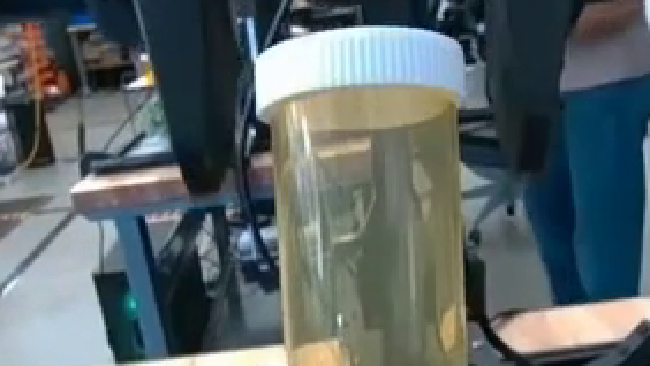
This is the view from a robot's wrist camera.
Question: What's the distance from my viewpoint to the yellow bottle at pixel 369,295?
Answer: 9 centimetres

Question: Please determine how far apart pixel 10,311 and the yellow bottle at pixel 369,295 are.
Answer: 329 centimetres

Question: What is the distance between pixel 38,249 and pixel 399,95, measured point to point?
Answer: 401 centimetres

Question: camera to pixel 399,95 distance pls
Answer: 10 centimetres

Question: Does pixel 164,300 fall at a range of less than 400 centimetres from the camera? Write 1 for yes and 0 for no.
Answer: 1

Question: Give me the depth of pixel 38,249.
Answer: 381 centimetres

